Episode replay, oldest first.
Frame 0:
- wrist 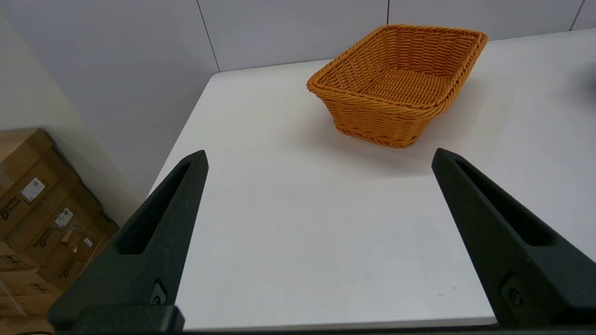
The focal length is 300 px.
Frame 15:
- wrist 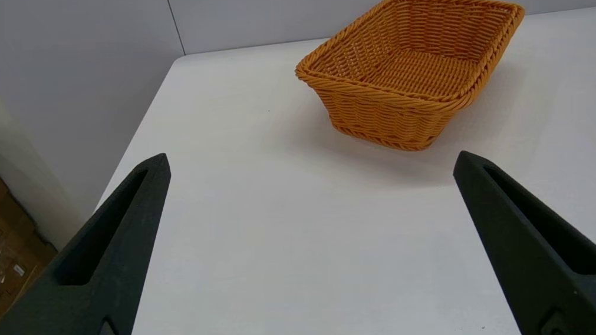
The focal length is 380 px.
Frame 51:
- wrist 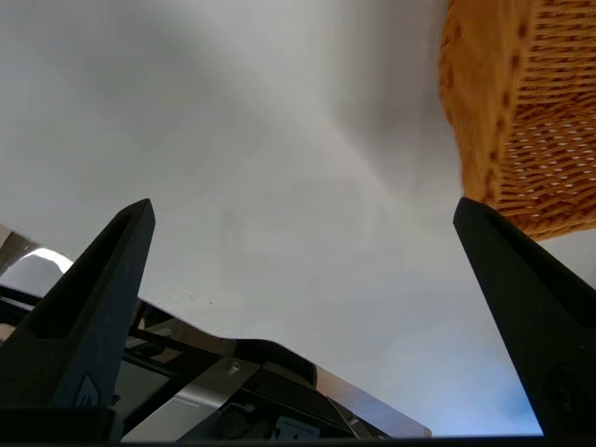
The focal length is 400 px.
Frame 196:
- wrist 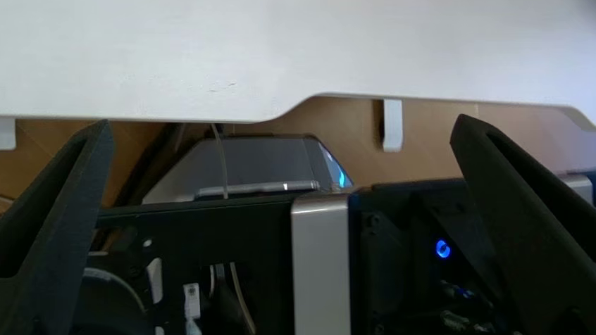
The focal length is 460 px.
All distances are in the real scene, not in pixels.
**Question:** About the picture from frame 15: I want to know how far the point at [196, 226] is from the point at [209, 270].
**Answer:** It comes to 0.059 metres.

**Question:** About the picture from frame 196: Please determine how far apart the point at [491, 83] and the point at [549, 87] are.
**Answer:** The distance is about 0.092 metres.

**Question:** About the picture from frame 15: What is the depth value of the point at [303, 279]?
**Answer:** 0.333 metres.

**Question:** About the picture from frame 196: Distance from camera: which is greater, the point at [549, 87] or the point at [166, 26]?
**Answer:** Farther: the point at [549, 87]

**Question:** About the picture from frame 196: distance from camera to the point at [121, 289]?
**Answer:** 0.314 metres or so.

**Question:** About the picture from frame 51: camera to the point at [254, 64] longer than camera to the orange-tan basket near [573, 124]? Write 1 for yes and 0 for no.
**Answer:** 0

